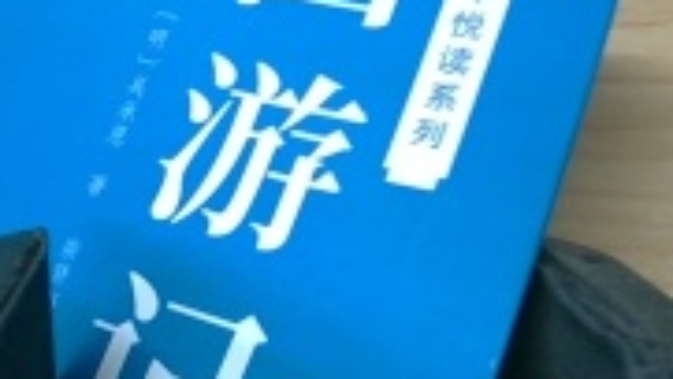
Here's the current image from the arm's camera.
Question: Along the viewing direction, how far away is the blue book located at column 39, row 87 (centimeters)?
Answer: About 10.5cm.

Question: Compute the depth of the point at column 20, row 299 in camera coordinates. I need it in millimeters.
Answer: About 74mm.

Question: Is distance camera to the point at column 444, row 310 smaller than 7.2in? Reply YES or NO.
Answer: YES.

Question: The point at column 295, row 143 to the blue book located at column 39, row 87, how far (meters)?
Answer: About 0.037m.

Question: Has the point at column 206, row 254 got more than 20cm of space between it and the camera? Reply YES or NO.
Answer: NO.

